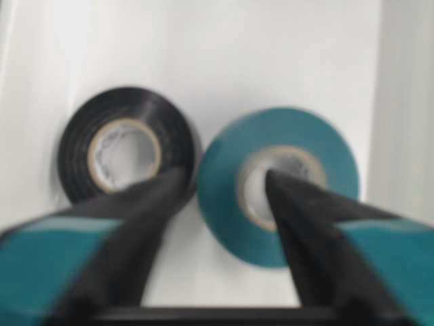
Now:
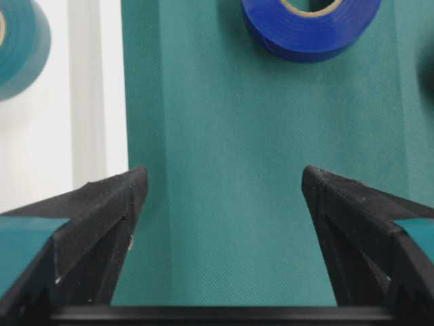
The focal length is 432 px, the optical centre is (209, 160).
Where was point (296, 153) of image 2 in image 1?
out of view
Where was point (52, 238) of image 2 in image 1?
on the gripper
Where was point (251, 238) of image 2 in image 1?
out of view
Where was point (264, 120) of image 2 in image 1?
out of view
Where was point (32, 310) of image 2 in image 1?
on the gripper
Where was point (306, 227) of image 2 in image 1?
out of view
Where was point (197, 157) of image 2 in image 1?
out of view
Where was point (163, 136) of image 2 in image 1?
out of view
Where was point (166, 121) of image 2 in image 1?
out of view
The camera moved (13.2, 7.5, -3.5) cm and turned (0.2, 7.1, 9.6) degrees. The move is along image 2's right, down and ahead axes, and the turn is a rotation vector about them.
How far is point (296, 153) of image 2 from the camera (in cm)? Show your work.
Match in image 1: out of view, so can't triangulate
Depth: about 23.5 cm
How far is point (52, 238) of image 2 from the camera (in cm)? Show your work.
Match in image 1: it moves with the camera, so can't triangulate
Depth: about 9.6 cm
